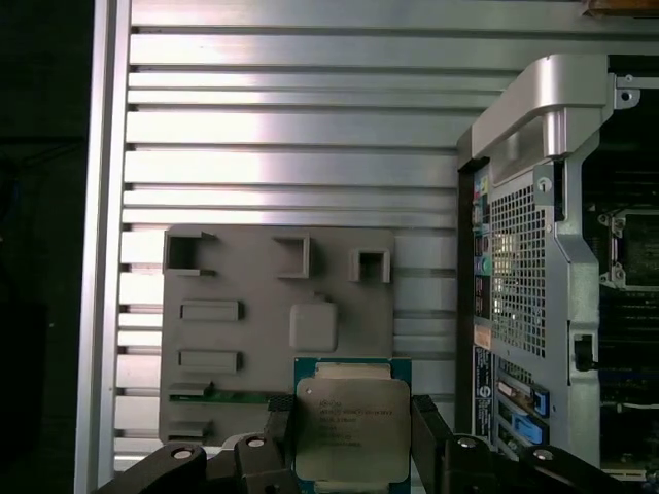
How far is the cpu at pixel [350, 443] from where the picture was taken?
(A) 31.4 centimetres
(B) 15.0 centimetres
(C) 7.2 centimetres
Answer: B
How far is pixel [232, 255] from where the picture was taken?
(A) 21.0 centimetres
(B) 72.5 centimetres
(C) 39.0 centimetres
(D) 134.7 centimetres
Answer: C
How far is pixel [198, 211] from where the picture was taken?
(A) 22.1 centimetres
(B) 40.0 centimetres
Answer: B
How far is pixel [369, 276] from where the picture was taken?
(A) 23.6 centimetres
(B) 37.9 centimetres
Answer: B
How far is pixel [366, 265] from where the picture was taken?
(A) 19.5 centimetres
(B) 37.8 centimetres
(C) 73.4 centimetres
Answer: B
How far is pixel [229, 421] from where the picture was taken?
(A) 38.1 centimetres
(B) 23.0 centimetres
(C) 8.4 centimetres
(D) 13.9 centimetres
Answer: A
